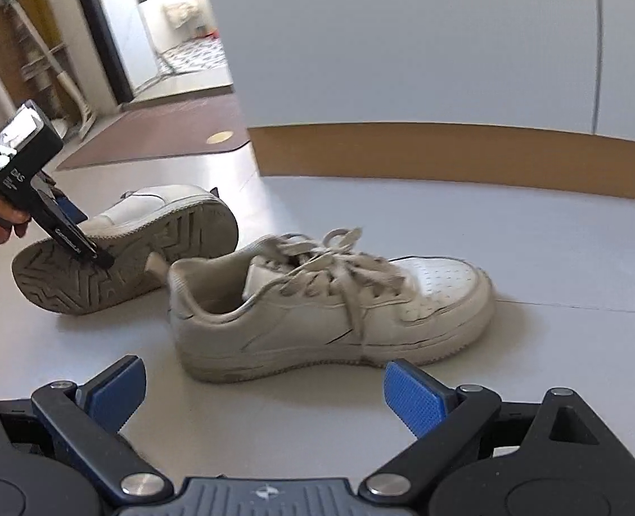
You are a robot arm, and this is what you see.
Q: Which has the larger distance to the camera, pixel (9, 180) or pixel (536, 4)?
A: pixel (536, 4)
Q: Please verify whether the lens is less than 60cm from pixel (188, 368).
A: yes
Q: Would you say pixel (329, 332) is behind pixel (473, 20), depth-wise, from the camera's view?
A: no
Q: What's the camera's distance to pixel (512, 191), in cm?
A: 52.7
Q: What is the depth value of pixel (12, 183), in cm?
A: 25.9
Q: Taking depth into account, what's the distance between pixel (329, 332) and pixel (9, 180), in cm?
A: 28.3
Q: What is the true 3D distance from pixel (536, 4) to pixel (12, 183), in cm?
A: 55.1
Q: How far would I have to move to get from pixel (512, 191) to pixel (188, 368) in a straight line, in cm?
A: 46.5
